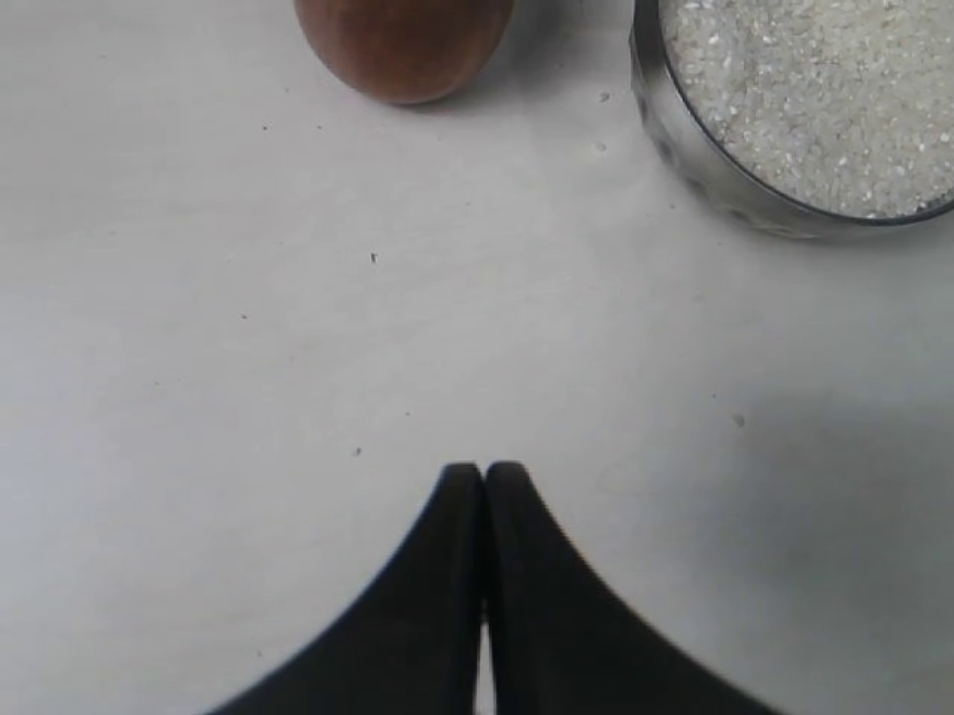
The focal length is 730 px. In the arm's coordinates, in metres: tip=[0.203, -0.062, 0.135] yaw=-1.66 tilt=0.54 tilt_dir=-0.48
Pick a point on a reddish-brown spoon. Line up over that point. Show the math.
Reddish-brown spoon: pixel (398, 51)
Where the gripper would land: (390, 469)
Offset right in the image: about -0.005 m
Offset up in the image: about 0.131 m
Image right, in the arm's axes = (cos(yaw), sin(yaw)) = (cos(-1.66), sin(-1.66)) = (-0.089, -0.996)
Image up, in the arm's axes = (-sin(yaw), cos(yaw)) = (0.996, -0.089)
Move = offset right * image right + offset up * image up = -0.005 * (-0.089, -0.996) + 0.131 * (0.996, -0.089) = (0.131, -0.007) m
Target = tip + move = (0.203, -0.062) + (0.131, -0.007) = (0.334, -0.069) m
Distance to move = sqrt(0.131^2 + (-0.007)^2) = 0.131 m
Lined up to begin with (within 0.02 m)? 0.131 >= 0.02, so no
